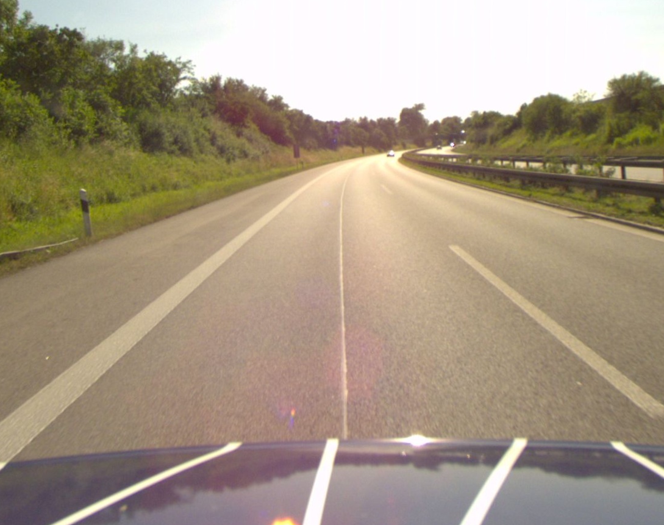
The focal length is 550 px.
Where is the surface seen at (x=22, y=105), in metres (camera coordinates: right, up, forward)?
(-11.46, 5.81, 19.80)

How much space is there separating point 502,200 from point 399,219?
19.5 ft

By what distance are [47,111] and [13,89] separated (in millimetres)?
3373

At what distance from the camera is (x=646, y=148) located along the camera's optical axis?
42637 mm

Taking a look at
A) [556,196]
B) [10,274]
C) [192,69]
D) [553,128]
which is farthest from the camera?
[553,128]

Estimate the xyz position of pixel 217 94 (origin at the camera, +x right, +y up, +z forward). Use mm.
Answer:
(-13710, 20085, 63776)

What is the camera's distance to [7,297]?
713 cm

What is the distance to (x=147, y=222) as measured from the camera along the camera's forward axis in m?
14.1

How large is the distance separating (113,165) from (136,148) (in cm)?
567

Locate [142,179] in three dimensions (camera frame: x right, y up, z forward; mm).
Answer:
(-8685, 3864, 25158)

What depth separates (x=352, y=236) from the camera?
448 inches

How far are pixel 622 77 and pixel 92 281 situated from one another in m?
58.7

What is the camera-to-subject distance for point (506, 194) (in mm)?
19246

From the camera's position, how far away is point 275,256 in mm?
9410

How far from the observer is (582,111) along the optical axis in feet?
199

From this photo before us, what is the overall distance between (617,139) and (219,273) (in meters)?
48.8

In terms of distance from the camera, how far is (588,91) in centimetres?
6654

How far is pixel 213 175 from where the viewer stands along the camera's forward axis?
117 feet

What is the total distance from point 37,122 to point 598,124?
55.8 meters

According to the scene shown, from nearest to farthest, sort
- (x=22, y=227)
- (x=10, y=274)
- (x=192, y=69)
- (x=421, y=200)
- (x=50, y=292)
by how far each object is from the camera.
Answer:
(x=50, y=292)
(x=10, y=274)
(x=22, y=227)
(x=421, y=200)
(x=192, y=69)

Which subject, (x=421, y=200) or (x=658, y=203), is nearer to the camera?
(x=658, y=203)

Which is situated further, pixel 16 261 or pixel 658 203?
pixel 658 203
